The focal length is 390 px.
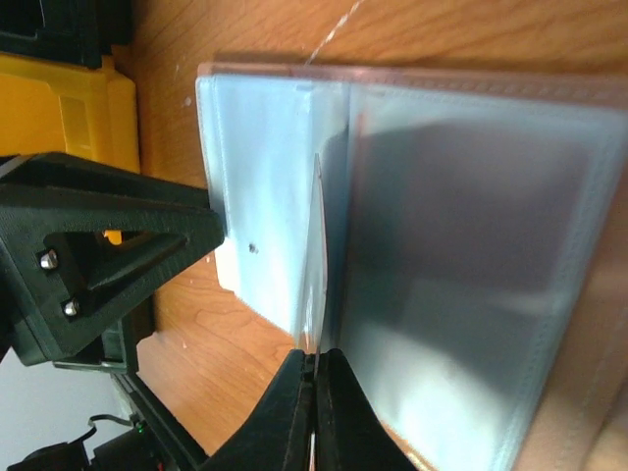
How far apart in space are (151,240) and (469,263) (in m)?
0.13

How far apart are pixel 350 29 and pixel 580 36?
0.06 meters

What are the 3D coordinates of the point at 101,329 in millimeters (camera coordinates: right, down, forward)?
(-85, 38, 152)

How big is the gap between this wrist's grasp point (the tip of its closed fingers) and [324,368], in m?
0.01

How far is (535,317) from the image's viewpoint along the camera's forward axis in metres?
0.08

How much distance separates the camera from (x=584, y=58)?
0.07 m

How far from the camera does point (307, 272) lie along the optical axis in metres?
0.13

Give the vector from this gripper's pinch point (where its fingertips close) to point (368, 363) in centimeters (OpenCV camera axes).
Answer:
(1.6, 1.0, 3.0)

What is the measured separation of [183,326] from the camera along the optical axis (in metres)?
0.28

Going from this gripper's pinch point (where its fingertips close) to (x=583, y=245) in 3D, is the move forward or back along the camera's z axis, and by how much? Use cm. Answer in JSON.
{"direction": "back", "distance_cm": 2.2}

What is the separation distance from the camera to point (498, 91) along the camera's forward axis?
7.9 centimetres

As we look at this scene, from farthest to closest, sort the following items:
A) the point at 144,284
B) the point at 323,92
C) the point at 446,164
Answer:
the point at 144,284, the point at 323,92, the point at 446,164

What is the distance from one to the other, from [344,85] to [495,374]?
84 mm

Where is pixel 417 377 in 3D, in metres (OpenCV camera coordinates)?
(0.030, 0.042, 0.111)

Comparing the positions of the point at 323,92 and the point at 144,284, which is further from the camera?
the point at 144,284

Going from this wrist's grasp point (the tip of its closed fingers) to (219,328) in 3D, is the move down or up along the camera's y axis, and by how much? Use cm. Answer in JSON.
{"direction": "down", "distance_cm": 2.4}

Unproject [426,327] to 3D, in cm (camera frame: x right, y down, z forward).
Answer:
(3.1, 2.5, 10.4)

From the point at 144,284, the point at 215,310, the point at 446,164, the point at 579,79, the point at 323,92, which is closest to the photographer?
the point at 579,79

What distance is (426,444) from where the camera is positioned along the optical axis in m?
0.12

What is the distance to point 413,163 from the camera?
0.311 ft

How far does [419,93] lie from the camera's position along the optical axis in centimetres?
9.1

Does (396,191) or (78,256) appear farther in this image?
(78,256)

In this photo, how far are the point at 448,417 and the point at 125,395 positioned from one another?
1.963ft

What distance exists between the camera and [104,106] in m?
0.21

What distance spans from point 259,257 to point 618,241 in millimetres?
114

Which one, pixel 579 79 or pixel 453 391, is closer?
pixel 579 79

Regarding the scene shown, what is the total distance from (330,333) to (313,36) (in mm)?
96
